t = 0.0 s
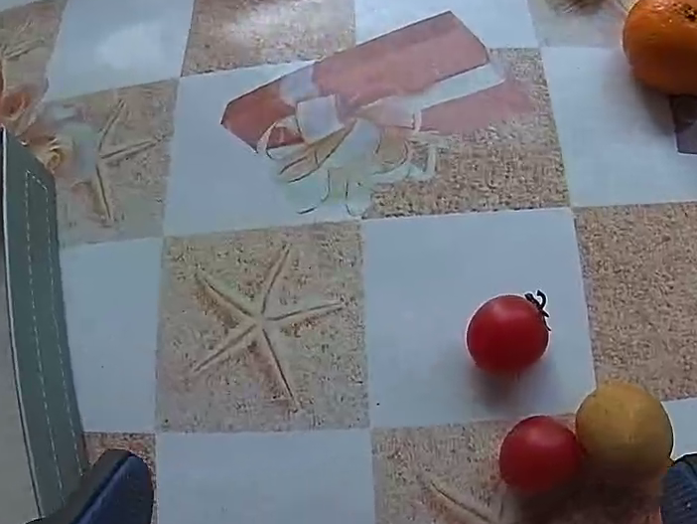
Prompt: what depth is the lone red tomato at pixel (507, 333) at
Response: 16.1 centimetres.

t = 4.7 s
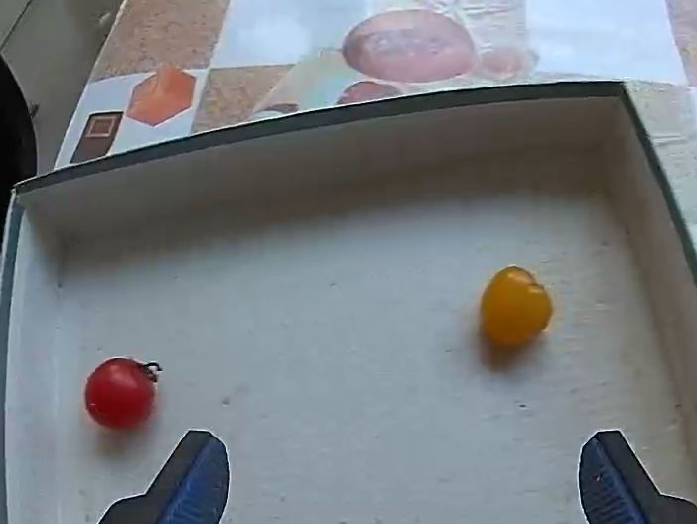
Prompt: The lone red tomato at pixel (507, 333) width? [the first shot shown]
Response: 2.3 centimetres.

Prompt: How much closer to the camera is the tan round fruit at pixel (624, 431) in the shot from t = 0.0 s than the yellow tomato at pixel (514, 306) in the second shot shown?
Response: 2.7 centimetres.

